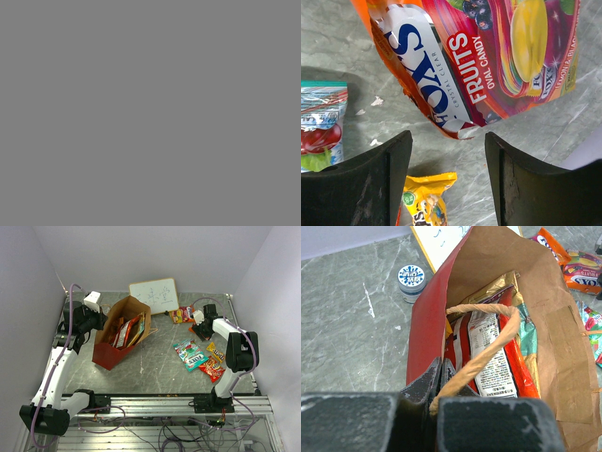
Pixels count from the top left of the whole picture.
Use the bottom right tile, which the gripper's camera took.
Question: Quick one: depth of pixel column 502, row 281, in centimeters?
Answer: 29.7 centimeters.

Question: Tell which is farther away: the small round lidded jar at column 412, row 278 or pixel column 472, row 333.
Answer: The small round lidded jar at column 412, row 278.

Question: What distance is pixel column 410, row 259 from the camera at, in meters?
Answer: 0.509 meters.

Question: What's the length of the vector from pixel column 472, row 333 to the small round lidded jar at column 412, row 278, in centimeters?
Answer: 21.8 centimeters.

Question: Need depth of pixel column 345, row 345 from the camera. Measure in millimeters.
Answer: 416 millimeters.

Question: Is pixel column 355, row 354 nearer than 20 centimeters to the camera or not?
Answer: Nope.

